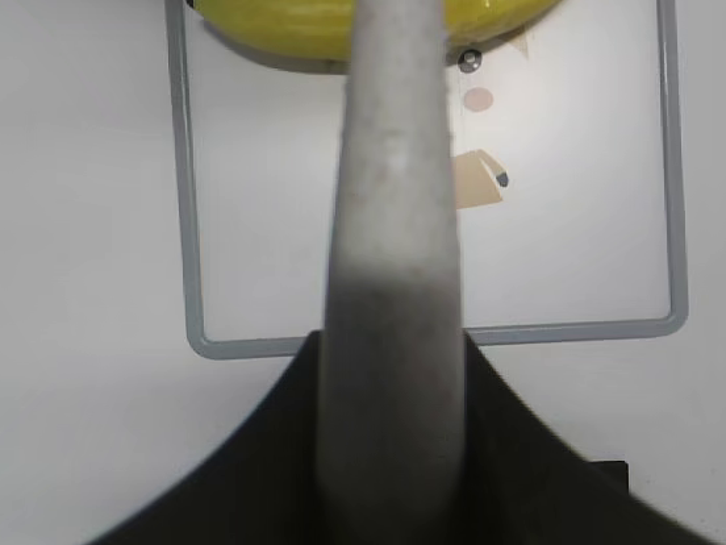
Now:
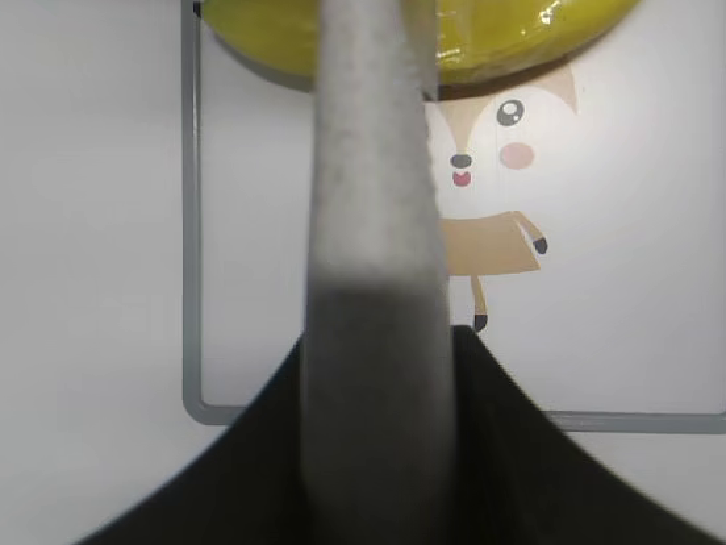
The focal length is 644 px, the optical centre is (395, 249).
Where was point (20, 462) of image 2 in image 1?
[27, 403]
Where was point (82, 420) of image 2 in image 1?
[86, 360]
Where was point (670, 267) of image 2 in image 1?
[614, 195]
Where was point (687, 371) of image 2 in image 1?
[631, 285]
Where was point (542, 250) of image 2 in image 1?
[504, 184]
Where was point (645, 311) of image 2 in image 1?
[594, 234]
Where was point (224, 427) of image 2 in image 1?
[222, 358]
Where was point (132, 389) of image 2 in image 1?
[133, 328]
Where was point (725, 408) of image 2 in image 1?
[666, 313]
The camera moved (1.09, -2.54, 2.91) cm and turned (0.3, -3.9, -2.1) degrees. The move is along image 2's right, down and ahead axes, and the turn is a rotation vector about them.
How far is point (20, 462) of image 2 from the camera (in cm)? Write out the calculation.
Same point in image 1: (27, 403)
Lens distortion: small
Without the rotation = (27, 403) rotated by (-0.3, 3.9, 2.1) degrees = (77, 389)
Disparity in y = 389 - 462 = -73 px
Pixels from centre = 389 - 249 = 140 px
Depth = (focal length * move down - pixels from centre * move ahead) / disparity = (644 * (-2.54) - 140 * 2.91) / (-73) = (-1635.76 - 407.4) / (-73) = -2043.16 / (-73) = 28.0 cm
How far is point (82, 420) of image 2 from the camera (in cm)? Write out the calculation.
Same point in image 1: (86, 360)
Lens distortion: small
Without the rotation = (86, 360) rotated by (-0.3, 3.9, 2.1) degrees = (134, 350)
Disparity in y = 350 - 420 = -70 px
Pixels from centre = 350 - 249 = 101 px
Depth = (focal length * move down - pixels from centre * move ahead) / disparity = (644 * (-2.54) - 101 * 2.91) / (-70) = (-1635.76 - 293.91) / (-70) = -1929.67 / (-70) = 27.6 cm
